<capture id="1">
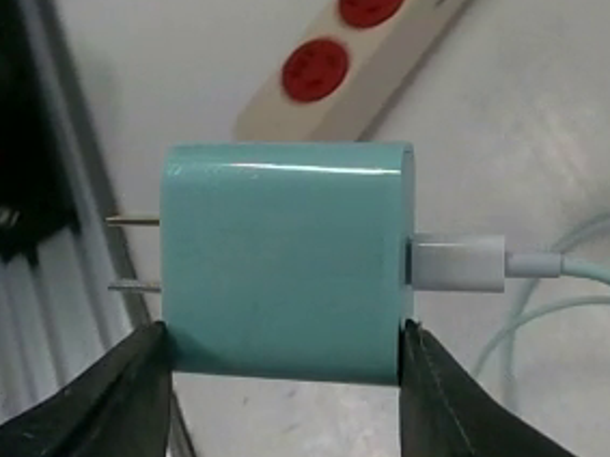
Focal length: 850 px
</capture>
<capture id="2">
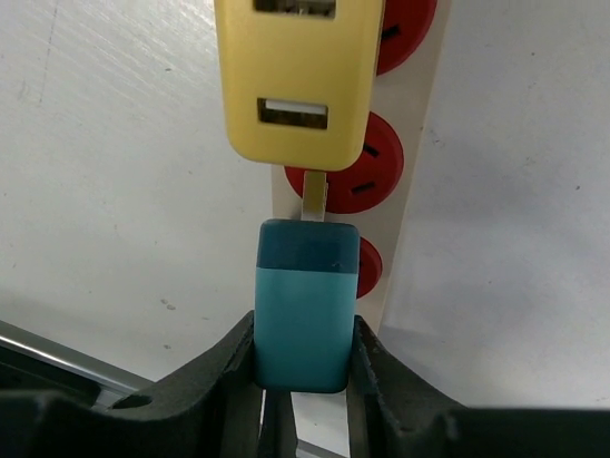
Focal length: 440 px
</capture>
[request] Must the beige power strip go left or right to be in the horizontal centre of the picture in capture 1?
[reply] left
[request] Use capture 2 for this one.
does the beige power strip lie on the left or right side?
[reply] right
